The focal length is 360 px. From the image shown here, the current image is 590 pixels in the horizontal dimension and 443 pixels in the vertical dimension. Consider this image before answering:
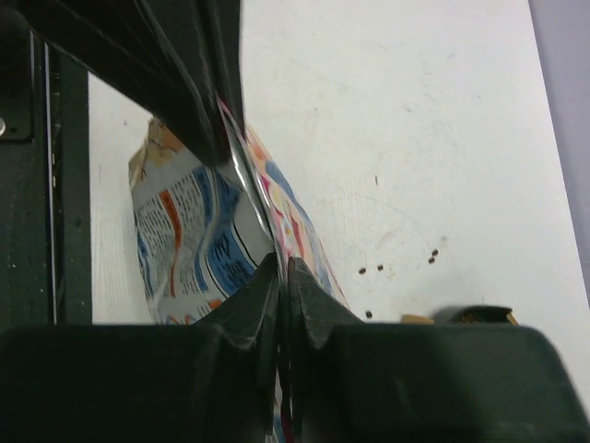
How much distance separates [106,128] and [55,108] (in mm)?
55

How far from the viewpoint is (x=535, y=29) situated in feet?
2.072

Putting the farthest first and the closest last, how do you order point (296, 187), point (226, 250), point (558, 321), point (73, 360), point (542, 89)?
point (542, 89) > point (558, 321) > point (296, 187) > point (226, 250) > point (73, 360)

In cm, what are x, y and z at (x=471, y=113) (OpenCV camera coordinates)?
(27.6, -16.4, 55.7)

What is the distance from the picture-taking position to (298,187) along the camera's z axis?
45.2cm

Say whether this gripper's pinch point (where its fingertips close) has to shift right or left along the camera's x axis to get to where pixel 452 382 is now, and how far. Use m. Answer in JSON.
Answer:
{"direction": "right", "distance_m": 0.016}

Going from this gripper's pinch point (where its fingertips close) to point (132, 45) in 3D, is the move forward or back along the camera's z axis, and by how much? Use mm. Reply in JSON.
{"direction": "back", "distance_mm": 34}

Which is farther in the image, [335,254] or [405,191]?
[405,191]

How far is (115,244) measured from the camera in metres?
0.383

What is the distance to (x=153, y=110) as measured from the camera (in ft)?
0.438

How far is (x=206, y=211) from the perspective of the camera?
188 millimetres

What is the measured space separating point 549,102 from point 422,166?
0.300 m

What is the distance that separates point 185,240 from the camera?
0.213m

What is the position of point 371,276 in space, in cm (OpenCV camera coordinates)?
(9.9, 7.1, 46.1)

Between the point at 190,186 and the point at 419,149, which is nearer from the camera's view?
the point at 190,186

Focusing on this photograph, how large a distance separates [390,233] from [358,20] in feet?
1.022

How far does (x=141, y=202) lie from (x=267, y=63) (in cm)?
29.4

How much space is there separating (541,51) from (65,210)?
0.767 metres

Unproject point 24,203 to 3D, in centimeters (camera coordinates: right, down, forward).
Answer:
(-27.1, -1.7, 36.2)

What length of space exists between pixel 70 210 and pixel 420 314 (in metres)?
0.433

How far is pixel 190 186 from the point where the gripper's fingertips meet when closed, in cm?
8.4

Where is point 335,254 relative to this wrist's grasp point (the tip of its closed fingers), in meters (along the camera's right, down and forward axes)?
(0.055, 0.024, 0.303)

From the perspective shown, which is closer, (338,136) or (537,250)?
(338,136)

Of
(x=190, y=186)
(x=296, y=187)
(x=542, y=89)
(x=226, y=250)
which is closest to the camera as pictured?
(x=226, y=250)

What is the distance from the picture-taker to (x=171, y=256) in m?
0.234

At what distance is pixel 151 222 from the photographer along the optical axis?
0.831ft

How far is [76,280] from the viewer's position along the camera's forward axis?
37.0cm
